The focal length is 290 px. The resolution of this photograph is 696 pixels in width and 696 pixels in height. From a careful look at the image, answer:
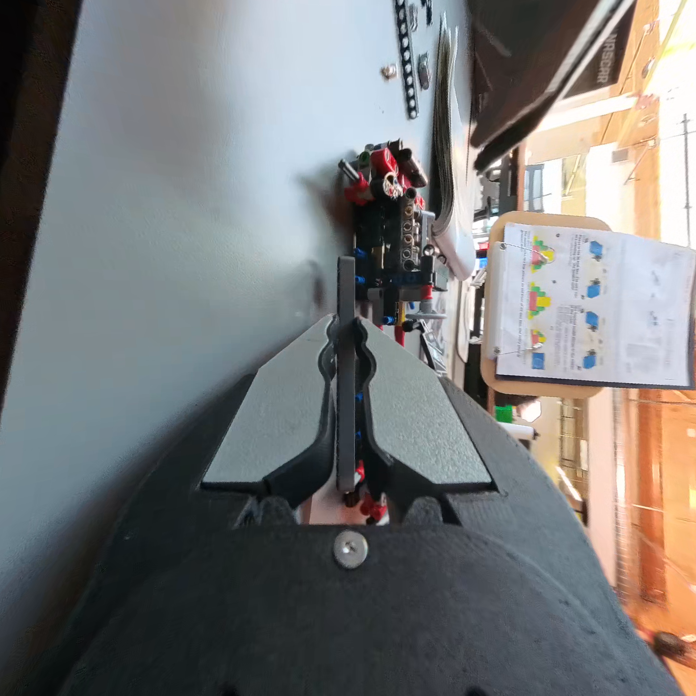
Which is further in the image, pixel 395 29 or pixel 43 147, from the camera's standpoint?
pixel 395 29

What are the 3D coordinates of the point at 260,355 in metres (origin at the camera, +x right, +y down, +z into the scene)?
(-0.035, 0.003, 0.119)

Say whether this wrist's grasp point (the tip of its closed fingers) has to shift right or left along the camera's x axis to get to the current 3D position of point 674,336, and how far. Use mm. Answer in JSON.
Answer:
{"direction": "right", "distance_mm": 655}

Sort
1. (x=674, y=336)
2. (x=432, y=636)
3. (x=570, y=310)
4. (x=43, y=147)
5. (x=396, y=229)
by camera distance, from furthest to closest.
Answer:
(x=674, y=336)
(x=570, y=310)
(x=396, y=229)
(x=43, y=147)
(x=432, y=636)

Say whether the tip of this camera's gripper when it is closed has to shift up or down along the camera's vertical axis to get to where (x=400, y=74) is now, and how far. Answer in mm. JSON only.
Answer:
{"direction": "up", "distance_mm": 217}

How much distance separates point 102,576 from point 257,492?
0.027m

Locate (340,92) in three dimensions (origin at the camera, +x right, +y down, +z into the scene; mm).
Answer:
(-4, -144, 164)

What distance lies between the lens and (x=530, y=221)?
54.4 centimetres

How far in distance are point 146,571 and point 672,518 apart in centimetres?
730.5

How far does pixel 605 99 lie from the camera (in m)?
4.967

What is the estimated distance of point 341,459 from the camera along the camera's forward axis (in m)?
0.154

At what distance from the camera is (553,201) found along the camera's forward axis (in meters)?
4.812

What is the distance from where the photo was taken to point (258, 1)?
109 mm

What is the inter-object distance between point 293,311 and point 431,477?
96mm

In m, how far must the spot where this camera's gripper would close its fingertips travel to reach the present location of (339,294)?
0.014

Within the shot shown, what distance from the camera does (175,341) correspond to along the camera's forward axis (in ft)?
0.289

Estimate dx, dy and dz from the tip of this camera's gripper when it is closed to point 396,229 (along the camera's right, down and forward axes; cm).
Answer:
(3.0, -5.9, 2.7)

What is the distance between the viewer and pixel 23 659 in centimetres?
6.2

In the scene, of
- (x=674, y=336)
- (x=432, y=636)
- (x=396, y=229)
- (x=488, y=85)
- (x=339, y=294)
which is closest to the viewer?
(x=432, y=636)

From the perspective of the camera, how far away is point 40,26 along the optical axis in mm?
62

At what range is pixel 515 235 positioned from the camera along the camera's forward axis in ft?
1.772

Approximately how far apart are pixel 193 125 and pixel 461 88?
62.5 centimetres

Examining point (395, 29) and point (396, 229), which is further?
point (395, 29)

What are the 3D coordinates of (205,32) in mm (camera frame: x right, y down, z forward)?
(-45, -99, 92)

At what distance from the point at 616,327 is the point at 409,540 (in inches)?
27.87

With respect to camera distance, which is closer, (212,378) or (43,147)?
(43,147)

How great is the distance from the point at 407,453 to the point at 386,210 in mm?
157
